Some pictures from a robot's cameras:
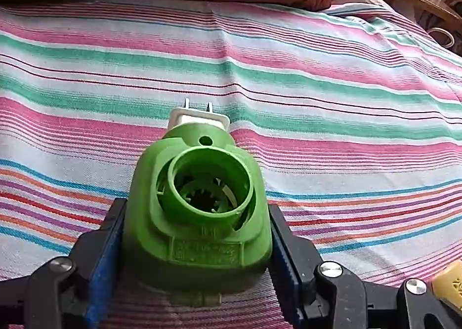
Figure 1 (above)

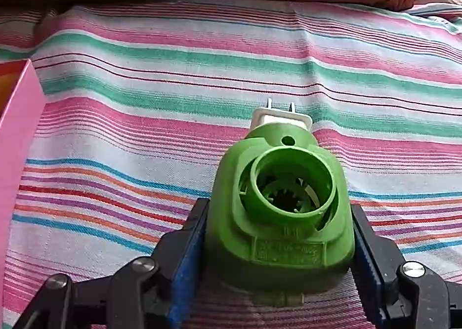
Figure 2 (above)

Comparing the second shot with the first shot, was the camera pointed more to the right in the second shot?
No.
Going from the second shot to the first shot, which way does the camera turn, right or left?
Right.
